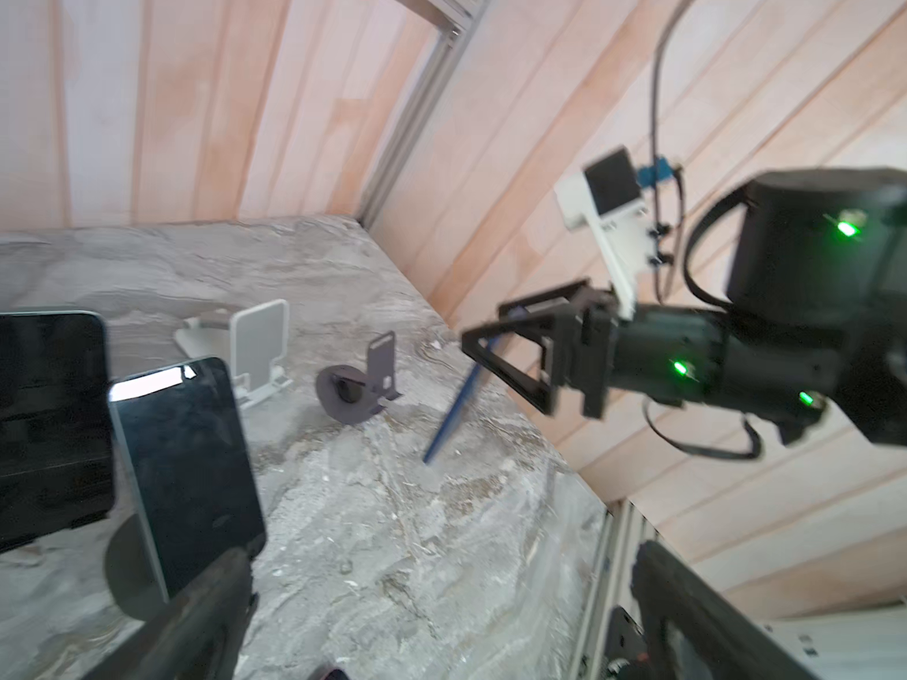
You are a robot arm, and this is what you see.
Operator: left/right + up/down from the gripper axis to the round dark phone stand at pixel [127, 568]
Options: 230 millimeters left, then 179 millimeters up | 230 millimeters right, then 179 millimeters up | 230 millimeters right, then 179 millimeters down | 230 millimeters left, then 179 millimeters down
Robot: 230 millimeters left, then 179 millimeters down
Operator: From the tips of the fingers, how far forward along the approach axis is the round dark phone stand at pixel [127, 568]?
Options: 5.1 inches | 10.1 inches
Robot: 5.1 inches
